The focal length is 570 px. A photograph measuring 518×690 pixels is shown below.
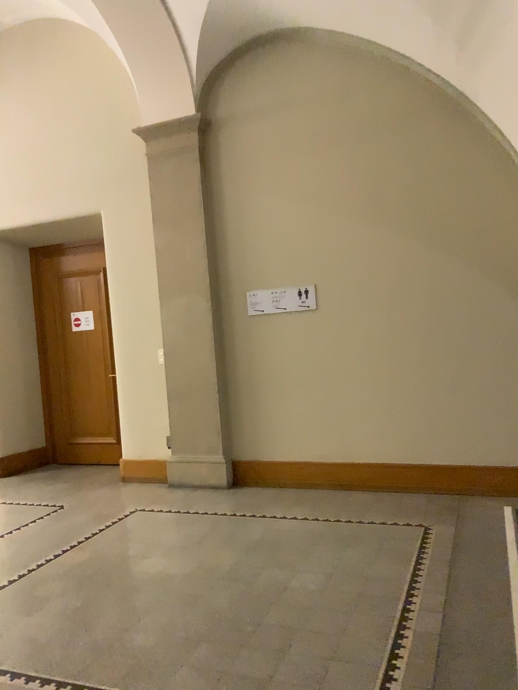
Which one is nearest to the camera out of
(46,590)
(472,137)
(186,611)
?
(186,611)

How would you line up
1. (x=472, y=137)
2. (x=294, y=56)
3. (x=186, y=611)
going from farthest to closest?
(x=294, y=56), (x=472, y=137), (x=186, y=611)

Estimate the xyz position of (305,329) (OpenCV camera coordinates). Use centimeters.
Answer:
(40, -7, 491)

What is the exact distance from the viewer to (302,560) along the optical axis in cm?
340

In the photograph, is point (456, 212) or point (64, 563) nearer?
point (64, 563)

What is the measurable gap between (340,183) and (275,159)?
24.6 inches

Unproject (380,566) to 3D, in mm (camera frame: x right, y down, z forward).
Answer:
(691, 1290, 3229)

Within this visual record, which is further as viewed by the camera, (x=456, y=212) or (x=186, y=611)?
(x=456, y=212)

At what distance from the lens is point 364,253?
4684mm

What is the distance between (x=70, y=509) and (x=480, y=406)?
3377 mm

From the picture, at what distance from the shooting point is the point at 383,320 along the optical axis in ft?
15.3

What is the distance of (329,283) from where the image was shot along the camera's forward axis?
4805 mm

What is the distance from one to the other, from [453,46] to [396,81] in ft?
3.49

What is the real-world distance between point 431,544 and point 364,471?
4.24 ft

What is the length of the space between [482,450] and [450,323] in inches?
39.4

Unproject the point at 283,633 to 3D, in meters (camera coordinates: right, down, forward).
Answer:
(0.12, 1.35, 2.61)

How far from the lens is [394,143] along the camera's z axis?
4547 millimetres

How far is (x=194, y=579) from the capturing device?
3230 mm

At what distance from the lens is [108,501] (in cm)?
486

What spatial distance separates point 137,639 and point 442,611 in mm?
1422

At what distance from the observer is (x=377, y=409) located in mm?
4699

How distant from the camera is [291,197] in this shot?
4.89m
